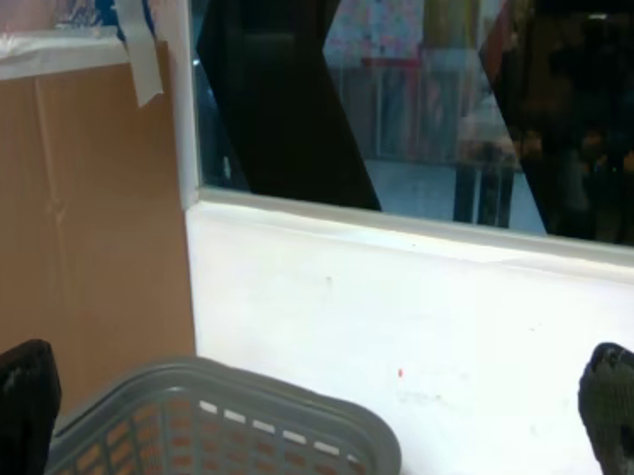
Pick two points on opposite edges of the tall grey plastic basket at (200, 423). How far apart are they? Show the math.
Real span ≈ 28.8 cm
Edges: (70, 421), (382, 421)
Span in the image = 382 - 70 = 312 px
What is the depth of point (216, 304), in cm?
87.6
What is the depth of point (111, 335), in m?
0.73
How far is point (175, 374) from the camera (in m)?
0.58
